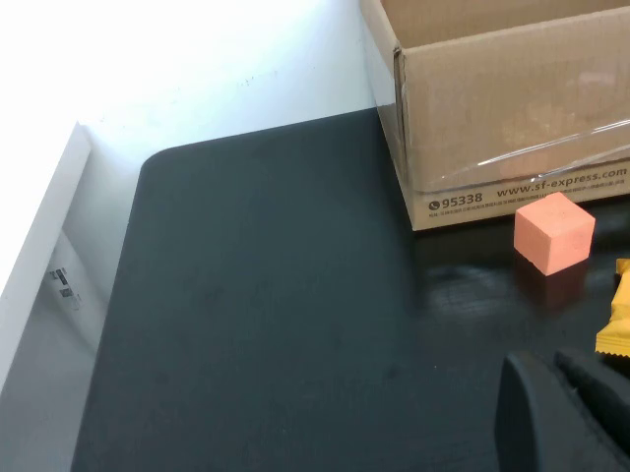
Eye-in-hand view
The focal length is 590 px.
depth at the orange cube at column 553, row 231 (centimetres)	40
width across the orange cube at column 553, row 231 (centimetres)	5
